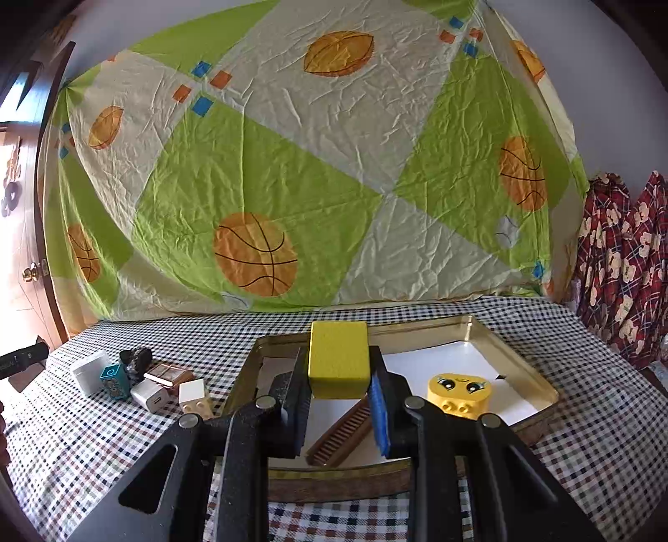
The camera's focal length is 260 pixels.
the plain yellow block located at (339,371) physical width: 2.4 cm
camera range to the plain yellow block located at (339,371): 9.4 cm
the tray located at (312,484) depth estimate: 13.3 cm
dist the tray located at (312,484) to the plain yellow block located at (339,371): 10.8 cm
